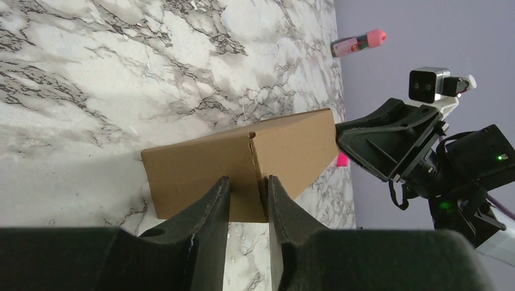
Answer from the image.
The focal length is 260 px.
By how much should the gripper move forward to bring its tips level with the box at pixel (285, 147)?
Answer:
3.0 centimetres forward.
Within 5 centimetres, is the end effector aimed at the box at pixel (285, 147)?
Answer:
Yep
